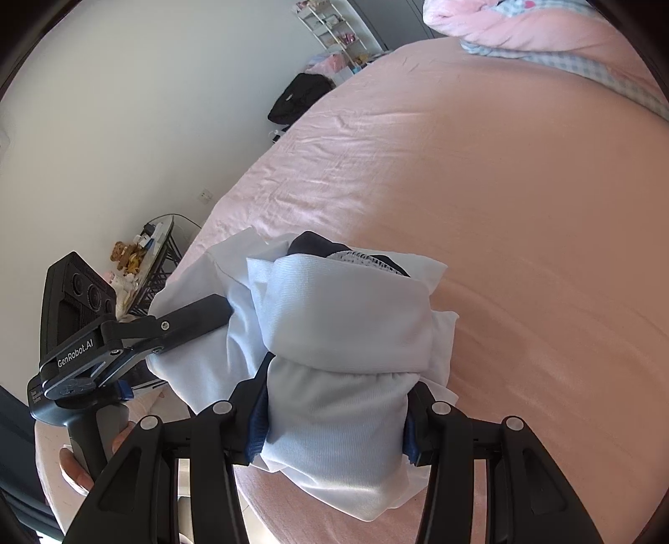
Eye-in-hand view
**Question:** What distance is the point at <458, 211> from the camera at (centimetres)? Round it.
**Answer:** Maybe 24 centimetres.

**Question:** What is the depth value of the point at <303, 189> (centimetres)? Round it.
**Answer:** I'd estimate 42 centimetres.

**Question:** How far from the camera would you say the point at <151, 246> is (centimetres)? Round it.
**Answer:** Approximately 116 centimetres.

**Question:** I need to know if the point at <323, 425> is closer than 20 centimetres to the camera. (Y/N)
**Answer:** Y

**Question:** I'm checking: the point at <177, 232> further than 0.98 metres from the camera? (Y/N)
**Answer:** Y

